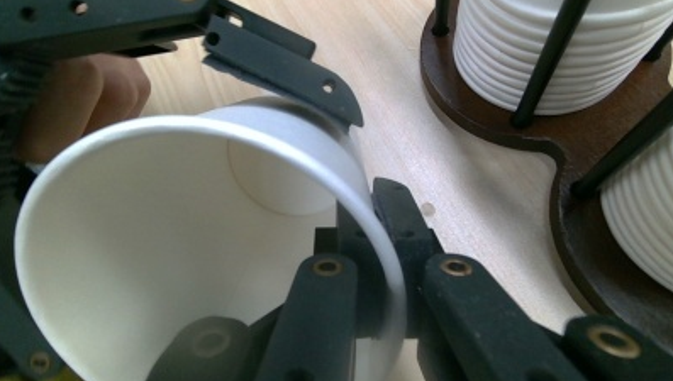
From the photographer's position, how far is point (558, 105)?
151mm

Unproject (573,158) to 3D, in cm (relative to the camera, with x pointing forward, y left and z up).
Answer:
(14.9, -9.7, 1.3)

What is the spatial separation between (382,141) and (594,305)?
108 mm

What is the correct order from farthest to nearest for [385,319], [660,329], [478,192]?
[478,192]
[660,329]
[385,319]

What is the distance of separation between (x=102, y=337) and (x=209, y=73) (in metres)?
0.174

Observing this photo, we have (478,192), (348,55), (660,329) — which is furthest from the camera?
(348,55)

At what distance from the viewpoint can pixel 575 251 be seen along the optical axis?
5.40 inches

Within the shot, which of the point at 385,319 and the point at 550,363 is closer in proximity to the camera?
the point at 550,363

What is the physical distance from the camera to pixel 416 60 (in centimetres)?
19.4

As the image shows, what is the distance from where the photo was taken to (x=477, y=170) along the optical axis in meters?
0.166

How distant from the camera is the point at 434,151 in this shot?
6.81 inches

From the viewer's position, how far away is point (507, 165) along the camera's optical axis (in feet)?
0.539

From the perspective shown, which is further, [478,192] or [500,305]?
[478,192]

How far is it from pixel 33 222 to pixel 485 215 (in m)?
0.150

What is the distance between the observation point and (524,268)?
0.147 meters

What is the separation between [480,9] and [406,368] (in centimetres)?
13.5

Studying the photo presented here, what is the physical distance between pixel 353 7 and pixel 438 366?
0.205m

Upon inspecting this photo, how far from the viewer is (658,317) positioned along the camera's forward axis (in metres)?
0.124

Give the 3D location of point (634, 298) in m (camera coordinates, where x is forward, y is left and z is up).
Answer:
(0.127, -0.104, -0.038)

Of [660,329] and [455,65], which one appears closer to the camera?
[660,329]

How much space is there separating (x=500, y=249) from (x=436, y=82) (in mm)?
83

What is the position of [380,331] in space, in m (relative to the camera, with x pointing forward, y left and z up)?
(0.076, -0.009, -0.029)

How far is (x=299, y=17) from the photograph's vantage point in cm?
22.1
